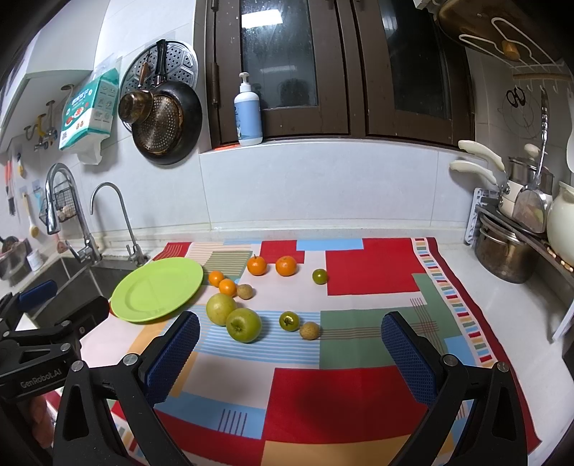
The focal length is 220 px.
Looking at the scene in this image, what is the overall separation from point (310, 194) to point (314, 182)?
0.031 meters

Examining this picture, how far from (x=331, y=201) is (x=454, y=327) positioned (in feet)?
1.247

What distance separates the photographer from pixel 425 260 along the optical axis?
43.4 centimetres

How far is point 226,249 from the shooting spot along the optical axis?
1.770 feet

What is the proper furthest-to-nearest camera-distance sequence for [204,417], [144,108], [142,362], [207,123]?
1. [207,123]
2. [144,108]
3. [204,417]
4. [142,362]

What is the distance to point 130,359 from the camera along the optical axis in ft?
0.199

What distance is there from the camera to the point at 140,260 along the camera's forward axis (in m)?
0.534

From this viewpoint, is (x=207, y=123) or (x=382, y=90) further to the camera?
(x=207, y=123)

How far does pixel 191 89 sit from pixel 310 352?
587 millimetres

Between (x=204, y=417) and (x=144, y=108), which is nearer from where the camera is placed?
(x=204, y=417)

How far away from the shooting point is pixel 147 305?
0.354 metres

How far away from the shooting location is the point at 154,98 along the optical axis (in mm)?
369

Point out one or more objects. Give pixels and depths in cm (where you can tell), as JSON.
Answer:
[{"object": "empty green plate", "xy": [158, 288], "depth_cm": 40.5}, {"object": "dish rack", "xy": [551, 251]}, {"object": "green apple", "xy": [244, 324], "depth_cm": 27.5}, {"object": "yellow-green pear", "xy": [221, 309], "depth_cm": 30.5}]

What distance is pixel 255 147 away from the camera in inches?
18.43

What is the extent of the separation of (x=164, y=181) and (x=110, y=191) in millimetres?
266

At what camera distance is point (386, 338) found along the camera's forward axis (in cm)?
9.8

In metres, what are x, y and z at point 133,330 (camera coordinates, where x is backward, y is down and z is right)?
(-0.296, 0.148, -0.276)

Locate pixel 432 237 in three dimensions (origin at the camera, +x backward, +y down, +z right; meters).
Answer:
(-0.496, -0.025, 0.374)
